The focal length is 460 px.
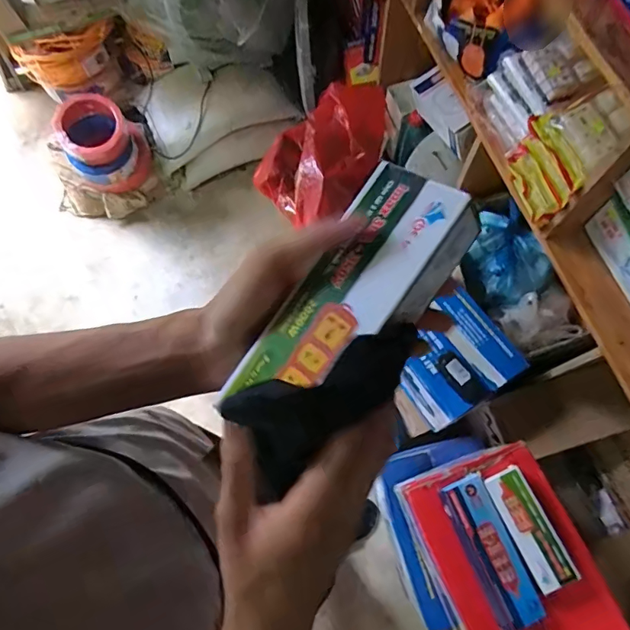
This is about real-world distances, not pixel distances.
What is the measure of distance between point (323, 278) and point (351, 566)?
1235 mm

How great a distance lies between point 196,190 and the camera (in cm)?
170.1

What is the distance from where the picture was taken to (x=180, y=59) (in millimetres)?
1647

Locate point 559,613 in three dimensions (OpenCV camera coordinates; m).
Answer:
(0.393, 0.480, 0.743)

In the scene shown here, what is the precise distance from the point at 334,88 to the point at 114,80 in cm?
88.4

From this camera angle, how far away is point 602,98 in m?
0.751

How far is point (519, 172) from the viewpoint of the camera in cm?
85.0

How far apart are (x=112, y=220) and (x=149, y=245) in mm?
155

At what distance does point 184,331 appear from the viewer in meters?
0.295

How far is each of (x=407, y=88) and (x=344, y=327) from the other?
1.304m

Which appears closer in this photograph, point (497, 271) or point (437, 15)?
point (437, 15)

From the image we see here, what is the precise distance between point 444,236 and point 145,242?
1.682 meters

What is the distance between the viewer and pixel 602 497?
103.8 cm

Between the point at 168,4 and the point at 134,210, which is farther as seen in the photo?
the point at 134,210

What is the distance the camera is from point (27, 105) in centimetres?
208.0

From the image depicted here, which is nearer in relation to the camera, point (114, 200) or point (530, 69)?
point (530, 69)

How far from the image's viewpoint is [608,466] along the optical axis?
104.6cm

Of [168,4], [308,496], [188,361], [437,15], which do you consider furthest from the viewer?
[168,4]

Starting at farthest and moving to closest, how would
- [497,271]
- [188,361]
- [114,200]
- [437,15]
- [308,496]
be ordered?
[114,200] > [497,271] > [437,15] > [188,361] > [308,496]

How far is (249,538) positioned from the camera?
24.9 centimetres

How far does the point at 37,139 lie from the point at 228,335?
1920 millimetres

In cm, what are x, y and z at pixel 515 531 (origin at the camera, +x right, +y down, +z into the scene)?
(32.7, 35.3, 75.2)

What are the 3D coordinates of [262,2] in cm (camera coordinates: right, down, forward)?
(-17.1, -102.0, 151.1)
